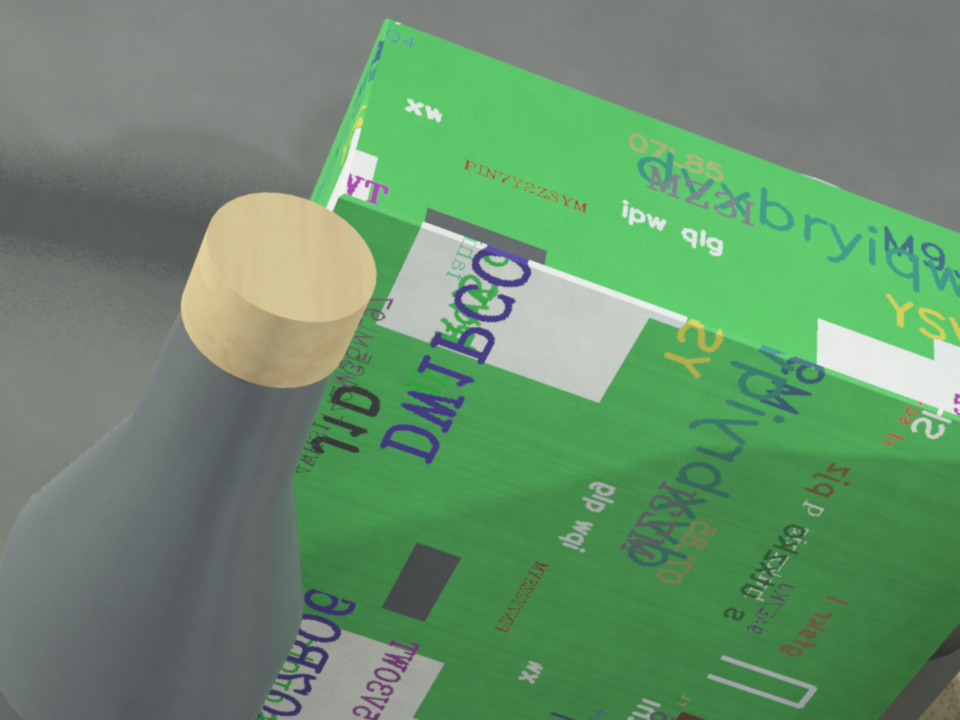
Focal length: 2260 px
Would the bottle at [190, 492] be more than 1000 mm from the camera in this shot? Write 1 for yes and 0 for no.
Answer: 0
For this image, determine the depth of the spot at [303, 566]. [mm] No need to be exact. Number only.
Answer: 516
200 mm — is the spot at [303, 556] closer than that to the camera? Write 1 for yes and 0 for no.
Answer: 0
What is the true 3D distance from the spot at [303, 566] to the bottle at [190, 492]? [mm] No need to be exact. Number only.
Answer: 113
